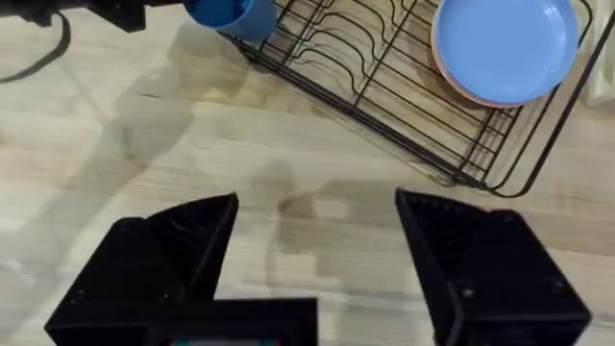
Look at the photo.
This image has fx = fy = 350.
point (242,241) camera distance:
45.6 cm.
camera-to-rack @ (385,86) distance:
47.8 cm.
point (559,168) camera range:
47.9 cm.
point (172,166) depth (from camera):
46.2 cm.
